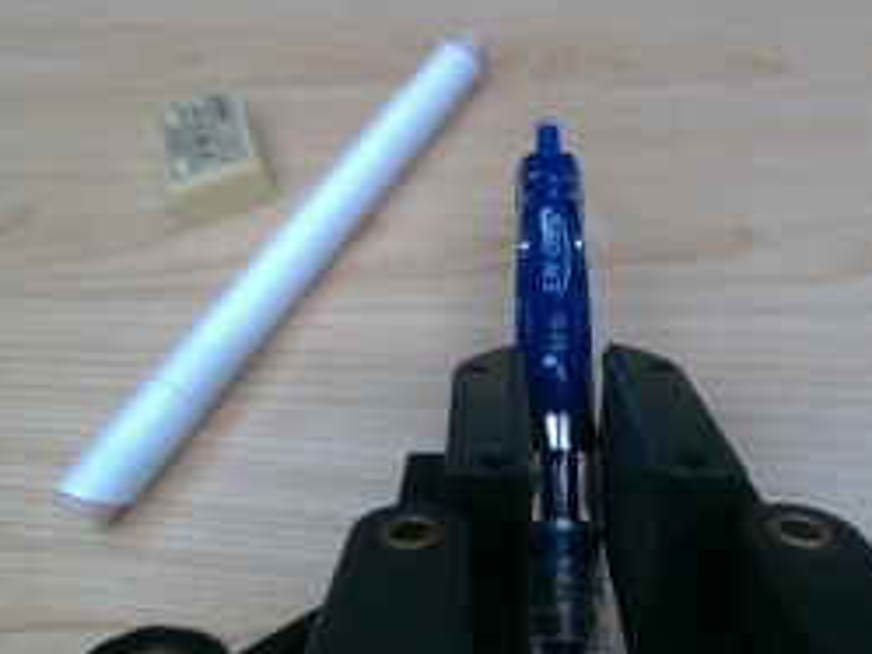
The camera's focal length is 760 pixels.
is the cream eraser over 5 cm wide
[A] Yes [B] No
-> [B]
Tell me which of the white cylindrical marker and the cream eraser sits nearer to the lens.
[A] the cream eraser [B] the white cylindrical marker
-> [B]
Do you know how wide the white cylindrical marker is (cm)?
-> 1.2 cm
